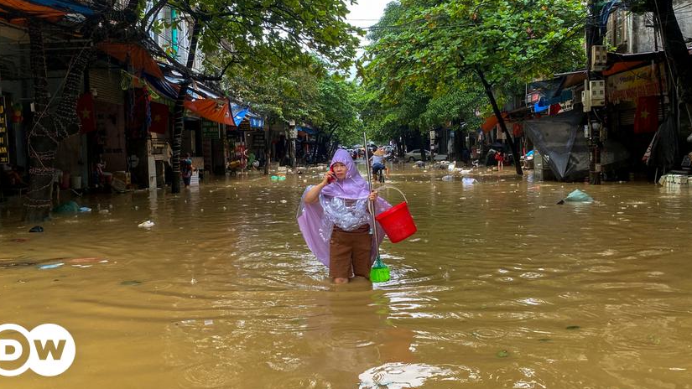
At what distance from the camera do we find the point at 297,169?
114ft

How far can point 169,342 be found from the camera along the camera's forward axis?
3.77 m

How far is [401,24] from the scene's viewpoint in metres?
18.3

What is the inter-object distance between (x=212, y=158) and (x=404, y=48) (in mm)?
16888

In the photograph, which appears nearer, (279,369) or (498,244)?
(279,369)

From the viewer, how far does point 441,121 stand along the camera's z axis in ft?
110

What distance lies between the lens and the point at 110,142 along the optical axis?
60.6 feet

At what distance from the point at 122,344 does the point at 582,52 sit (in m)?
19.4

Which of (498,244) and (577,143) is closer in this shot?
(498,244)

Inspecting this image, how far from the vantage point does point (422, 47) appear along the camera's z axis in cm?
1819

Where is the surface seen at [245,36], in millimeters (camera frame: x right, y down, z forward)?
(-2541, -3995, 14252)

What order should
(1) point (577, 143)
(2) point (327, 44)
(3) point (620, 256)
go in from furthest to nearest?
(1) point (577, 143) > (2) point (327, 44) > (3) point (620, 256)

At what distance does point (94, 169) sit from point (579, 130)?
51.1 feet

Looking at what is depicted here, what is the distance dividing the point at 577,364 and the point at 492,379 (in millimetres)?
555

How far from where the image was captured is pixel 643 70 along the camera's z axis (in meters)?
16.1

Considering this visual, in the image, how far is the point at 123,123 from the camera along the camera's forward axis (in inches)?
736

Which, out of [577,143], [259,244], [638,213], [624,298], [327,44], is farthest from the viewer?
[577,143]

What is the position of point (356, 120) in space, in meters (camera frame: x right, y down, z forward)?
(1.22, -8.30, 62.85)

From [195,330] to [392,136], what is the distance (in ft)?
177

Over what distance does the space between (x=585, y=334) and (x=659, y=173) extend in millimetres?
15147

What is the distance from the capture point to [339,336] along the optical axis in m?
3.88

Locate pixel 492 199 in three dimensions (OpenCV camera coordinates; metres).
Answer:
(3.50, 0.13, 13.36)

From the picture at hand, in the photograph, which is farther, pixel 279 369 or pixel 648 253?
pixel 648 253
